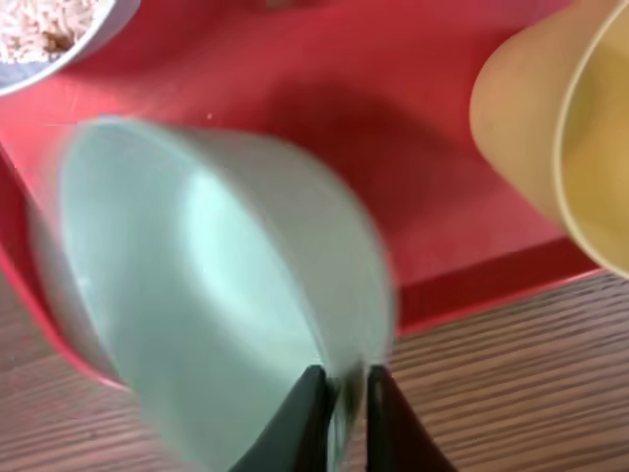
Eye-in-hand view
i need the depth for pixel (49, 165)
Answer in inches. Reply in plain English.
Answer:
Pixel (49, 165) has a depth from the camera of 6.8 inches.
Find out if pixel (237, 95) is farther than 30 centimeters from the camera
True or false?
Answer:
False
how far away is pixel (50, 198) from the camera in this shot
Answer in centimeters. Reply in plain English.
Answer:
Looking through the camera, pixel (50, 198) is about 17.8 centimeters away.
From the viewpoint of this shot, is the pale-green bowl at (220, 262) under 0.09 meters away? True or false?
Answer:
False
